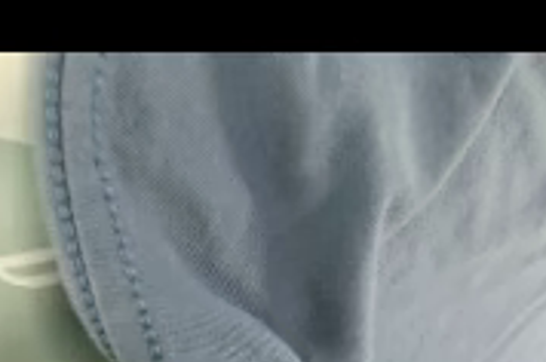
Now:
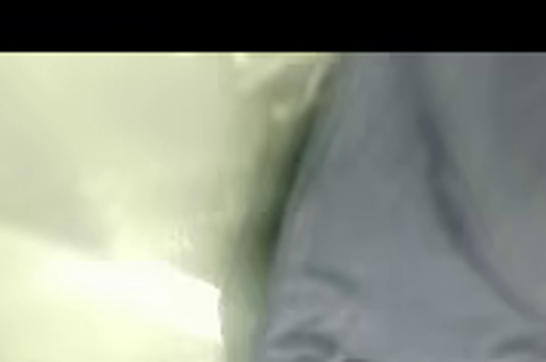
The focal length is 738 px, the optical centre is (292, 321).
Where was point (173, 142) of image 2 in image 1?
out of view
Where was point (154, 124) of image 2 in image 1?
out of view
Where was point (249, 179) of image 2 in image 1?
out of view
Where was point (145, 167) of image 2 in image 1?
out of view
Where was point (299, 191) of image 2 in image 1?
out of view
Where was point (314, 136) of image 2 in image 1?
out of view
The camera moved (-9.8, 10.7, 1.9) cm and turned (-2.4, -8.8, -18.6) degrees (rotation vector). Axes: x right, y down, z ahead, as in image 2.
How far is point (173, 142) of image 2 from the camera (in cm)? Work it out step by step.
In image 1: out of view, so can't triangulate
Depth: about 16.2 cm
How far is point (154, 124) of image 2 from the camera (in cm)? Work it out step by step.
In image 1: out of view, so can't triangulate
Depth: about 15.7 cm
